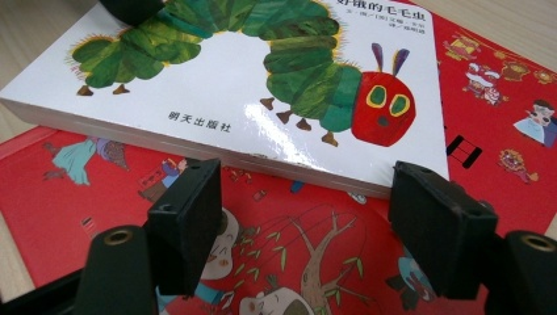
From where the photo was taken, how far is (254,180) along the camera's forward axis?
0.374 ft

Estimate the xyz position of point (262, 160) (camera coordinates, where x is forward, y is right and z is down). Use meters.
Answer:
(0.093, -0.005, 0.001)

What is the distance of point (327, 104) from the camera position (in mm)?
104

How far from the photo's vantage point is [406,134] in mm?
100

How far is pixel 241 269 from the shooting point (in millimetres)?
96

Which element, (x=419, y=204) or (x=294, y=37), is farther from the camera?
(x=294, y=37)

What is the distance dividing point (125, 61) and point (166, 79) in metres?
0.022

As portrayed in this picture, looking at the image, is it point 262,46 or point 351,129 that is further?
point 262,46

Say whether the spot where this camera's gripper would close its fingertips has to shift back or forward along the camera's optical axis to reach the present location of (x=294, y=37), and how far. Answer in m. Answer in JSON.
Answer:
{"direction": "forward", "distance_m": 0.022}

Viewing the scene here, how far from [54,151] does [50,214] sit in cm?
2.9

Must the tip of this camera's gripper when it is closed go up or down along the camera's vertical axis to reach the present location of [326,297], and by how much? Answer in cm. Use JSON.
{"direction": "down", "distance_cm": 3.9}

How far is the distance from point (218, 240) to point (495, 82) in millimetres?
162

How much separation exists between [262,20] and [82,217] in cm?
11.7

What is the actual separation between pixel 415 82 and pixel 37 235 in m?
0.155

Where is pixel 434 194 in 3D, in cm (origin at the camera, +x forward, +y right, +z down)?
(6.9, 3.8, 0.9)

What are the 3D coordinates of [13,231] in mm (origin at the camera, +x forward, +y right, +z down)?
(100, -93, 26)

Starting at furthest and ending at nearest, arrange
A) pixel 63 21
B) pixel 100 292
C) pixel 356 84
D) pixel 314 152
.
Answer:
1. pixel 63 21
2. pixel 356 84
3. pixel 314 152
4. pixel 100 292

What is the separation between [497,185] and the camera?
11.8 cm

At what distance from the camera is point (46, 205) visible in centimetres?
10.6

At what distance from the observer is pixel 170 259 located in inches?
2.50

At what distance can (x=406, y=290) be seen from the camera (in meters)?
0.095

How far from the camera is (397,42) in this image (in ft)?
0.457

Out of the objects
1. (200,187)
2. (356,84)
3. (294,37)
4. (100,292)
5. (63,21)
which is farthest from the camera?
(63,21)

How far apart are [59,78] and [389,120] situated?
0.121 meters

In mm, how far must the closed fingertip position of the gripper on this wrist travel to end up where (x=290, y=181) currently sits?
5

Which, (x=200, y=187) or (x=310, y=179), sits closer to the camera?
(x=200, y=187)

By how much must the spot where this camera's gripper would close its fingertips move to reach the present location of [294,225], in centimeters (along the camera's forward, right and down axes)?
(-0.7, -0.3, 1.8)
